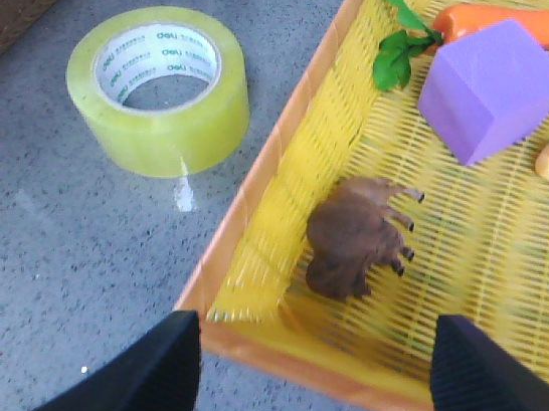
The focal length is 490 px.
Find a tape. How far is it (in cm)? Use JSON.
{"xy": [139, 46], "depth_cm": 34.2}
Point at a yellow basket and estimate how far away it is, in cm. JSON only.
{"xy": [513, 247], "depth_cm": 30.8}
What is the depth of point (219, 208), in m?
0.324
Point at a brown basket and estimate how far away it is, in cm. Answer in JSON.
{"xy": [16, 16], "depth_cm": 36.8}
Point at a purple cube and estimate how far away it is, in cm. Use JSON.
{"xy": [495, 84], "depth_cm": 29.6}
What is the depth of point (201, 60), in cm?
35.3
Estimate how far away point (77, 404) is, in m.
0.074
